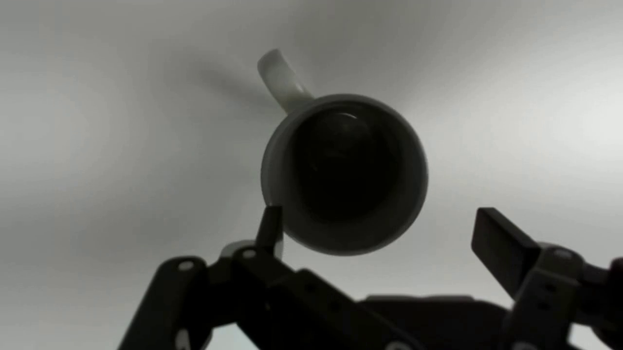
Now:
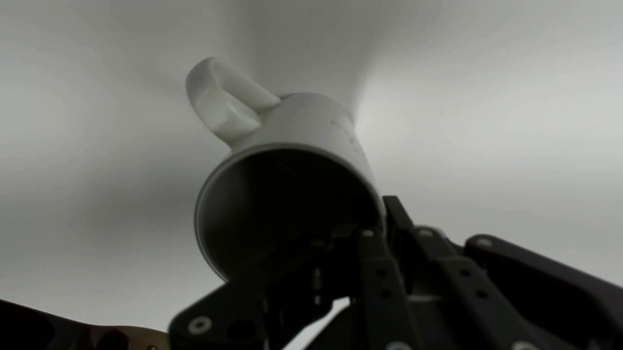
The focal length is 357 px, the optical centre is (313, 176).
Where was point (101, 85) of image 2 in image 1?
[113, 179]
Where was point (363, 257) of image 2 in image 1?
on the gripper
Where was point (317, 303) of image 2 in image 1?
on the gripper
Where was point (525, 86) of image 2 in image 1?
[430, 268]
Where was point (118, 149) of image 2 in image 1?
[100, 230]
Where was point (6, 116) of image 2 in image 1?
[21, 179]
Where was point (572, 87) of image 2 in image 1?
[463, 278]
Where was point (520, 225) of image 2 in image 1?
out of view
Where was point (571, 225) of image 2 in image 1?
out of view
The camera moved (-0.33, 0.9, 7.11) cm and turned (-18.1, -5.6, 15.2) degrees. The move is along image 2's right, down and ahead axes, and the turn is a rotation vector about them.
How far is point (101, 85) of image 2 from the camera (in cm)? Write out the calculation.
Match in image 1: (113, 179)
Lens distortion: small
With the camera's turn undone = (113, 179) rotated by (18.1, 5.6, -15.2) degrees = (145, 115)
Disparity in x = 145 - 101 = 44 px
Pixels from centre = 145 - 313 = -168 px
Depth = (focal length * move right - pixels from centre * move ahead) / disparity = (357 * (-0.33) - (-168) * 7.11) / 44 = (-117.81 - (-1194.48)) / 44 = 1076.67 / 44 = 24.5 cm
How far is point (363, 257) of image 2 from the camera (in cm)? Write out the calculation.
Match in image 1: it moves with the camera, so can't triangulate
Estimated depth: about 10.7 cm
